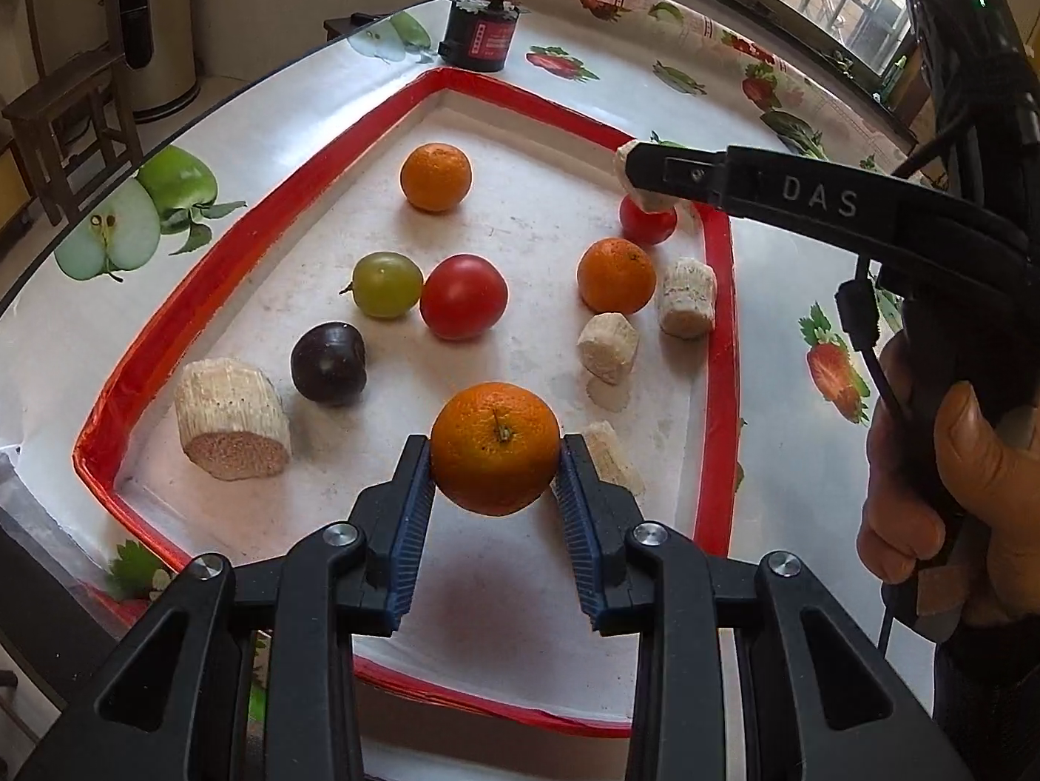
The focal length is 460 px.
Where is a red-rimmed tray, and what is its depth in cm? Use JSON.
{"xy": [522, 126], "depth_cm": 28.4}
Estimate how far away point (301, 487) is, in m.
0.135
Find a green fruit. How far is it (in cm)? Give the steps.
Pixel: (387, 283)
Edges: (360, 309), (409, 259)
Apparent size = sqrt((409 - 360)^2 + (309 - 259)^2) = 70 px
True size: about 2.6 cm
Depth = focal length * true size / apparent size = 460 * 2.6 / 70 = 17.1 cm
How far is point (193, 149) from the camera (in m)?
0.190
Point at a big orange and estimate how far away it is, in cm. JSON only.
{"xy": [493, 437], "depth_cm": 10.8}
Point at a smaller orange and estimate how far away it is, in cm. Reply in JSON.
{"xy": [617, 277], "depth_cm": 19.1}
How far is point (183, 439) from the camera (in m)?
0.108
